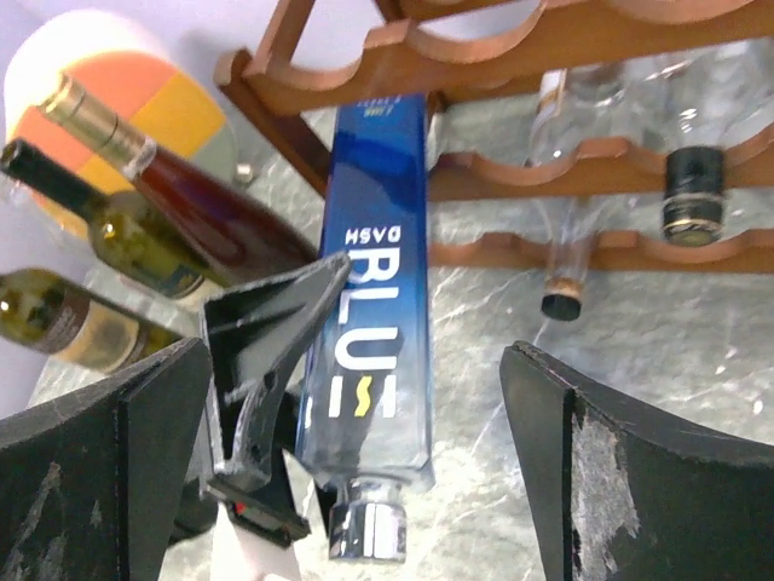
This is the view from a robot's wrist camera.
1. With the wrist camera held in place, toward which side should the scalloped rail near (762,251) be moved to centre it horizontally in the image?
left
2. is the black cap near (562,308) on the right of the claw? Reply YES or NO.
YES
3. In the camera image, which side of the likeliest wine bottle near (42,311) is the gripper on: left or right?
right
